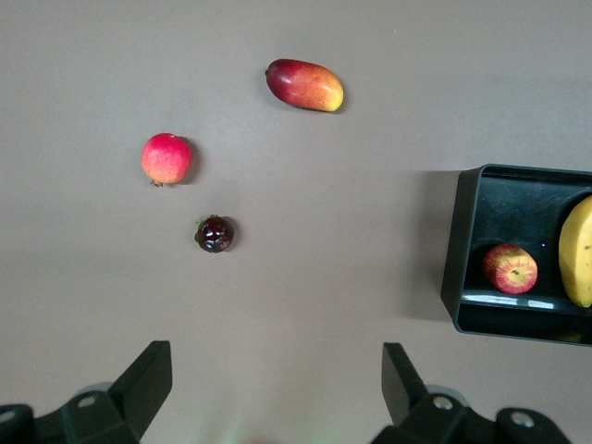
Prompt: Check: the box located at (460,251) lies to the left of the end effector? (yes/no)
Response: no

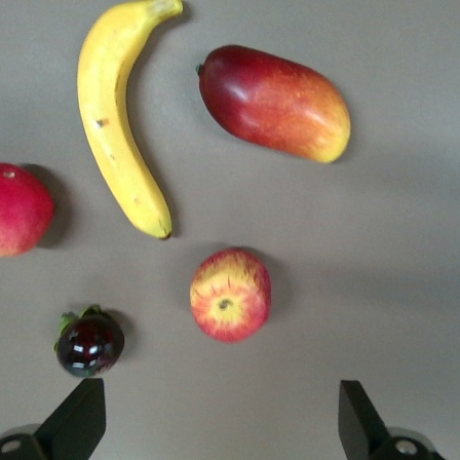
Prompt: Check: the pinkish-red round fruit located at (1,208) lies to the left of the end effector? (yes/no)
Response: yes

